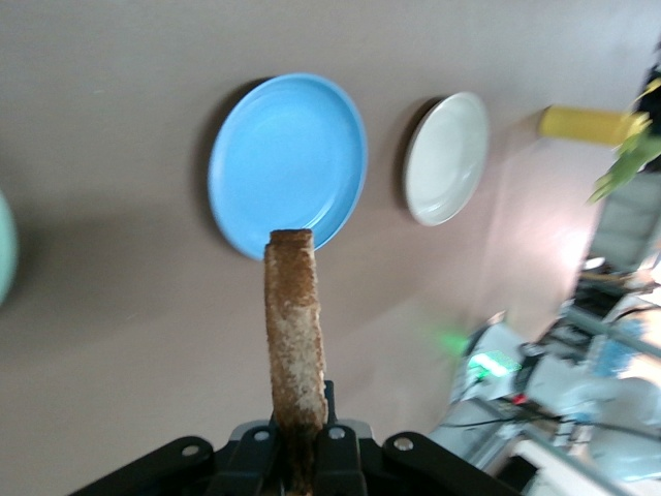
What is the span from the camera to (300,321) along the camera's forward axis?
4.95 inches

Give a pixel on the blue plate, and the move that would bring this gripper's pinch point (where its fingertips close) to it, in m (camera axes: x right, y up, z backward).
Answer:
(286, 163), offset (-0.040, 0.157, -0.264)

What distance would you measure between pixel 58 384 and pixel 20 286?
0.104m

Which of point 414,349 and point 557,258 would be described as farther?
point 557,258

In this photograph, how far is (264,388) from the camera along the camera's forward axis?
54.9cm

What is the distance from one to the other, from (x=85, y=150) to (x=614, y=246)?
2.157 metres

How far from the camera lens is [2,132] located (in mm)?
274

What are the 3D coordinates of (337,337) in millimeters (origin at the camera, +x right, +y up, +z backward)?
(5, -131, -618)

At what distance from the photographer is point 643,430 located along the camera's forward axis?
2.625 feet

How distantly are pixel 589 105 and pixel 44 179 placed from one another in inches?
45.35

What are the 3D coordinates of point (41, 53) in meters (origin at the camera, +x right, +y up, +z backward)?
(-0.201, 0.137, -0.274)

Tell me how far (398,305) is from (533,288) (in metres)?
0.713

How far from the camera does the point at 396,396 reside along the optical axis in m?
0.828

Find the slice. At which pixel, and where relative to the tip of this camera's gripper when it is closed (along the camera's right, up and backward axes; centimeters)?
(295,342), offset (-0.1, 3.4, 4.0)

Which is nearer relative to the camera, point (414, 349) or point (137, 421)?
point (137, 421)

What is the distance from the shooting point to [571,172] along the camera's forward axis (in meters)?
1.083

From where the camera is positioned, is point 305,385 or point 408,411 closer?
point 305,385

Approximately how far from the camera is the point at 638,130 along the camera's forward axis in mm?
727

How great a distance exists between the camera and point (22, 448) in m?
0.357
